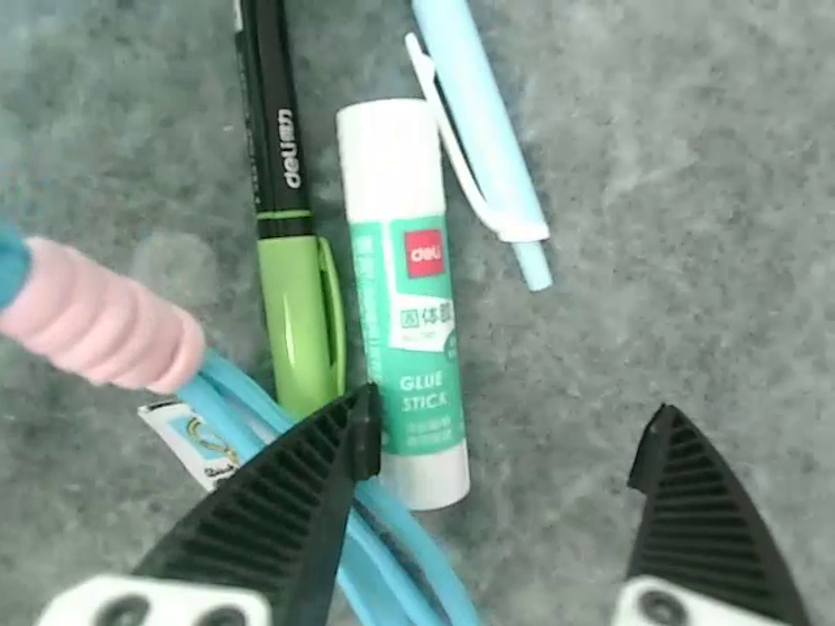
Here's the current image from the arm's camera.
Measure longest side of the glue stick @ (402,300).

8.7 centimetres

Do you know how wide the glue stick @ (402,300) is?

2.1 centimetres

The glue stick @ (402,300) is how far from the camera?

12.2 centimetres

